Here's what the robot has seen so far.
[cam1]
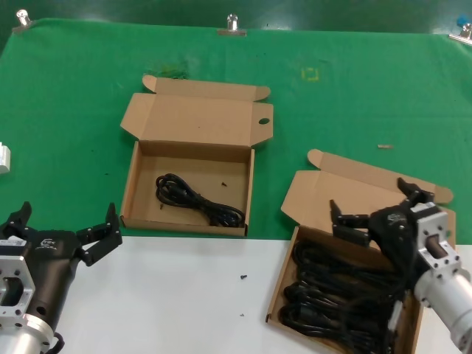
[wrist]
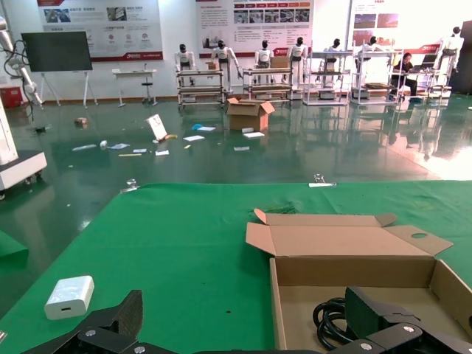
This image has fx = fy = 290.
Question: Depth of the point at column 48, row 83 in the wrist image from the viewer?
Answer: Around 540 centimeters.

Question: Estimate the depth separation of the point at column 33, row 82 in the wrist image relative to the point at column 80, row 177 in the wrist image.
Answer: 228 centimeters more distance.

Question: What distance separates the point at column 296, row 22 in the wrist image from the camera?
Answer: 530 centimeters, roughly.

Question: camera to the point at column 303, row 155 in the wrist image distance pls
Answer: I'd estimate 305 centimeters.

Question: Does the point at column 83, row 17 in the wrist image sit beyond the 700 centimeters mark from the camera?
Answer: No

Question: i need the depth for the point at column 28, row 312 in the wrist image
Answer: It's 44 centimeters away.

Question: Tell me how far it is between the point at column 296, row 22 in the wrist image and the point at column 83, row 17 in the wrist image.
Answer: It comes to 385 centimeters.

